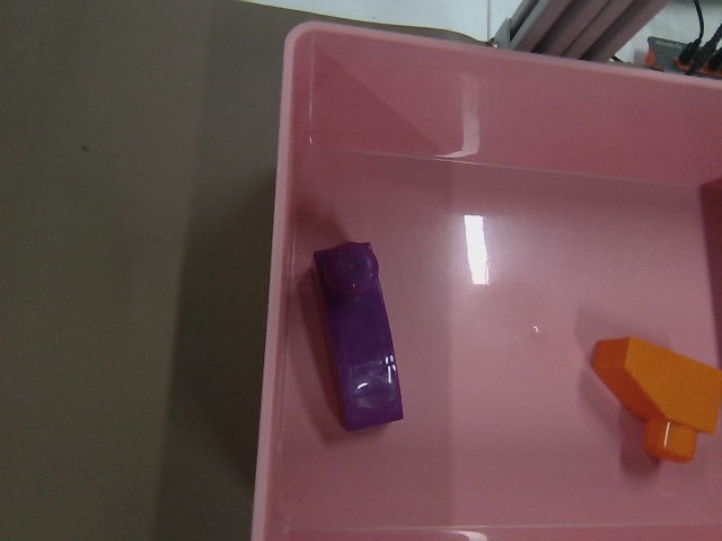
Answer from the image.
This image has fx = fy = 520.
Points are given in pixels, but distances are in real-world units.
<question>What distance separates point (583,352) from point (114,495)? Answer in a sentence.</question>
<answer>It comes to 27.8 centimetres.</answer>
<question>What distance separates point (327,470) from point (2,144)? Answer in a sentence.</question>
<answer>It comes to 25.9 centimetres.</answer>
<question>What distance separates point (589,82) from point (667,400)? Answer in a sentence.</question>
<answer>It comes to 18.0 centimetres.</answer>
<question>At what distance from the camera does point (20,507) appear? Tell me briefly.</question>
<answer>Looks like 26.0 centimetres.</answer>
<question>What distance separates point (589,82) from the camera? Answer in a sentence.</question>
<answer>Point (589,82) sits about 25.9 centimetres away.</answer>
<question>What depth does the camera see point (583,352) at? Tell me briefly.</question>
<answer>Roughly 32.6 centimetres from the viewpoint.</answer>
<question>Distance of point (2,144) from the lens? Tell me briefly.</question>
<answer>About 29.6 centimetres from the camera.</answer>
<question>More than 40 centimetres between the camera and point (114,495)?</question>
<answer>no</answer>
